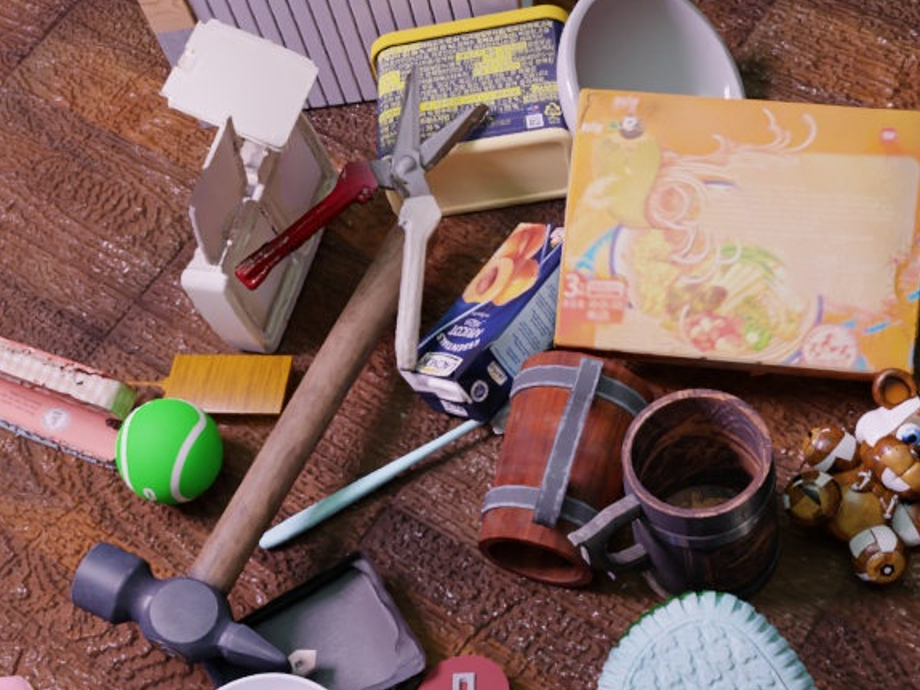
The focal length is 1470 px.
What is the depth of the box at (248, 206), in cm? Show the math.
Edge pixels: (232, 25), (265, 351)
Physical size across the line of sight ≈ 20.2 cm
Apparent size = √((265 − 232)² + (351 − 25)²) = 328 px
Distance from the camera = focal length × physical size / apparent size = 1470 × 20.2 / 328 = 90.5 cm
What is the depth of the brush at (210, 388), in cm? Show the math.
Edge pixels: (128, 382), (289, 382)
Physical size across the line of sight ≈ 10.4 cm
Apparent size = 289 − 128 = 161 px
Distance from the camera = focal length × physical size / apparent size = 1470 × 10.4 / 161 = 95.0 cm
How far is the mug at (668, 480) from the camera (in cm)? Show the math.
Edge pixels: (568, 535), (780, 535)
Physical size across the line of sight ≈ 11.2 cm
Apparent size = 780 − 568 = 212 px
Distance from the camera = focal length × physical size / apparent size = 1470 × 11.2 / 212 = 77.7 cm
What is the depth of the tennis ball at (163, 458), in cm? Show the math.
Edge pixels: (115, 451), (223, 451)
Physical size across the line of sight ≈ 6.6 cm
Apparent size = 223 − 115 = 108 px
Distance from the camera = focal length × physical size / apparent size = 1470 × 6.6 / 108 = 89.8 cm
